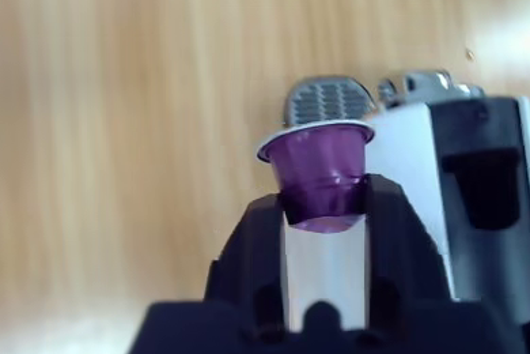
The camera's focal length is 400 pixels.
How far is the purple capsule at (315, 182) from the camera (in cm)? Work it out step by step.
Actual size ≈ 3.1 cm
Edge pixels: (315, 123), (315, 230)
Apparent size = 230 - 123 = 107 px
Depth = focal length * actual size / apparent size = 400 * 3.1 / 107 = 11.6 cm
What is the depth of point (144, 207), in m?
0.338
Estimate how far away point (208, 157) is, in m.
0.353
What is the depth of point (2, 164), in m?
0.308
